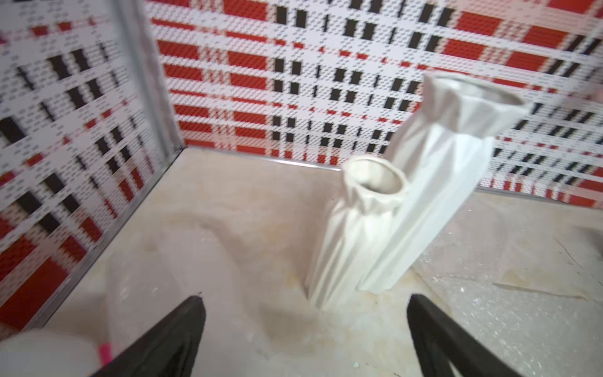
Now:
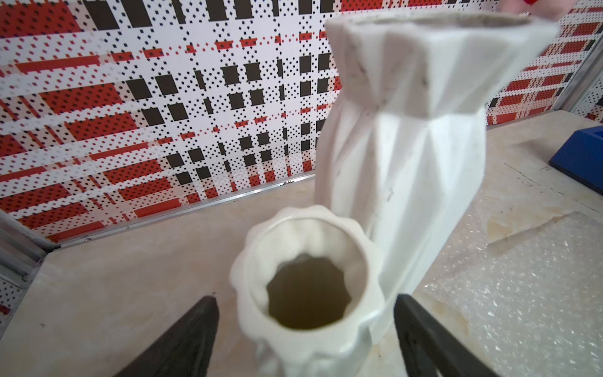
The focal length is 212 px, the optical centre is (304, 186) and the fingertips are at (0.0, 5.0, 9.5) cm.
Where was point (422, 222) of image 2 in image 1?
[437, 185]
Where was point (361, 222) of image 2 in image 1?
[405, 175]
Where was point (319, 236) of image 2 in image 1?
[380, 176]
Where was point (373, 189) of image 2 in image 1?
[418, 159]
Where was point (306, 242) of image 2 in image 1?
[371, 176]
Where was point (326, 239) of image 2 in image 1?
[383, 178]
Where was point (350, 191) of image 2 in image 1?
[404, 159]
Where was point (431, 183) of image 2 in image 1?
[449, 165]
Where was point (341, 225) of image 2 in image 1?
[395, 171]
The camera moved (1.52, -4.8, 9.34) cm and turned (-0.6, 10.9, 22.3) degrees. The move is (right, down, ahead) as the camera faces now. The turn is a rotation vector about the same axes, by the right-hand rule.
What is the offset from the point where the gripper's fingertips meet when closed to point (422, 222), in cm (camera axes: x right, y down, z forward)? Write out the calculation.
Match in image 1: (437, 185)
Lens distortion: small
With the camera's turn undone = (437, 185) rotated by (0.6, -10.9, -22.3) degrees = (378, 144)
Parallax in y = 144 − 222 = -78 px
Pixels from centre = 144 − 186 = -42 px
Depth = (focal length × move down − pixels from centre × move ahead) ÷ parallax = (212 × (-4.8) − (-42) × 9.34) ÷ (-78) = (-1017.6 − (-392.28)) ÷ (-78) = -625.32 ÷ (-78) = 8.0 cm
Right of the camera = (x − centre x) × depth ÷ focal length = (422 − 304) × 8.0 ÷ 212 = 4.5 cm
Down from the camera = (y − centre y) × depth ÷ focal length = (222 − 186) × 8.0 ÷ 212 = 1.4 cm
From the fingertips = (right, down, depth) − fingertips = (4.5, 1.4, 8.0) − (0.0, 5.0, 9.5) = (4.5, -3.6, -1.5) cm
Between the fingers? no
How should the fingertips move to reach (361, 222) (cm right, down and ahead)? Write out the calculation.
Match in image 1: (405, 175)
Lens distortion: small
With the camera's turn undone = (405, 175) rotated by (0.6, -10.9, -22.3) degrees = (349, 146)
Parallax in y = 146 − 222 = -76 px
Pixels from centre = 146 − 186 = -40 px
Depth = (focal length × move down − pixels from centre × move ahead) ÷ parallax = (212 × (-4.8) − (-40) × 9.34) ÷ (-76) = (-1017.6 − (-373.6)) ÷ (-76) = -644 ÷ (-76) = 8.5 cm
Right of the camera = (x − centre x) × depth ÷ focal length = (361 − 304) × 8.5 ÷ 212 = 2.3 cm
Down from the camera = (y − centre y) × depth ÷ focal length = (222 − 186) × 8.5 ÷ 212 = 1.4 cm
From the fingertips = (right, down, depth) − fingertips = (2.3, 1.4, 8.5) − (0.0, 5.0, 9.5) = (2.3, -3.6, -1.0) cm
Between the fingers? no
